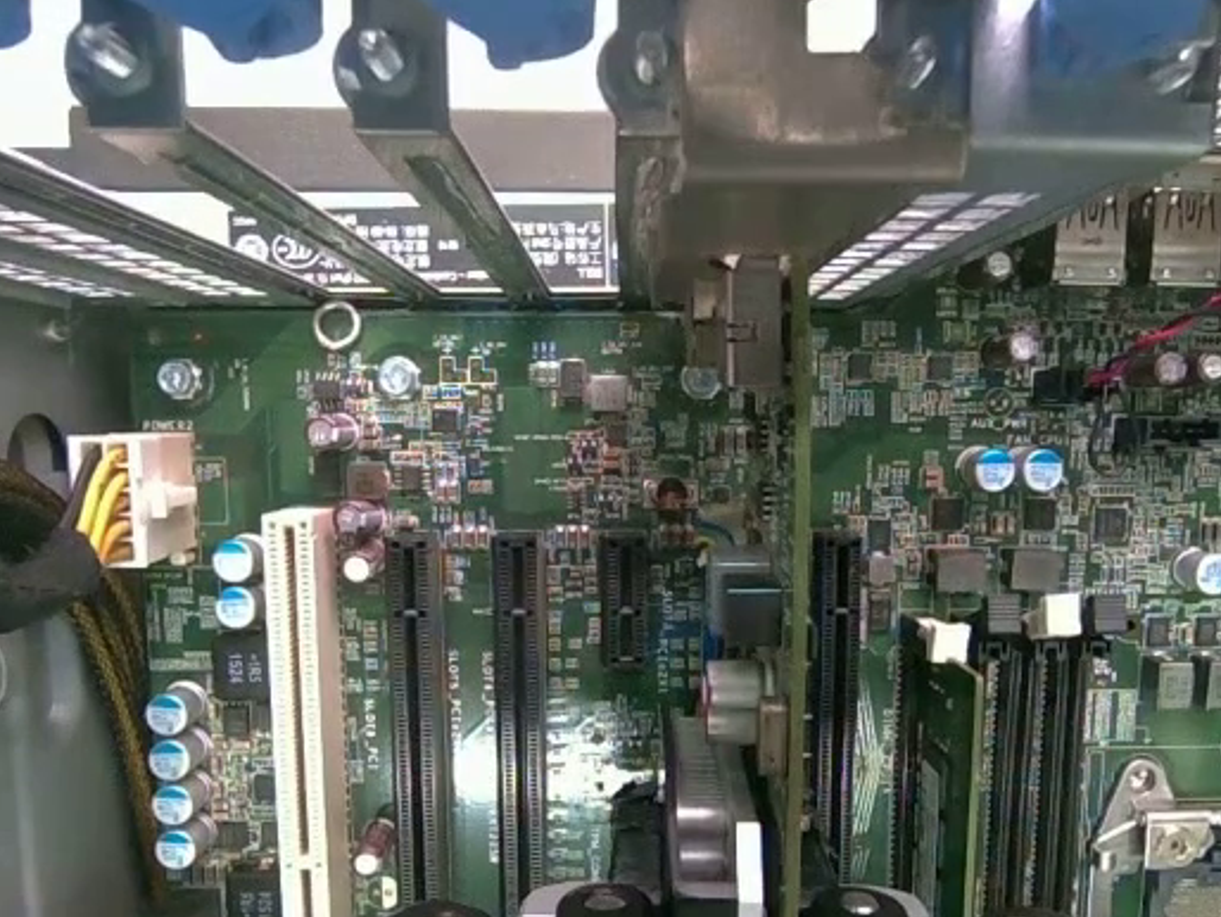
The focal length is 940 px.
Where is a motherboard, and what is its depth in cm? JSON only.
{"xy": [1112, 666], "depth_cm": 19.1}
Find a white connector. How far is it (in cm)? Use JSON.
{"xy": [162, 459], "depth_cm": 16.6}
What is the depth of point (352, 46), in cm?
6.9
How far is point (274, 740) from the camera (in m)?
0.174
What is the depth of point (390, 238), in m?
0.178
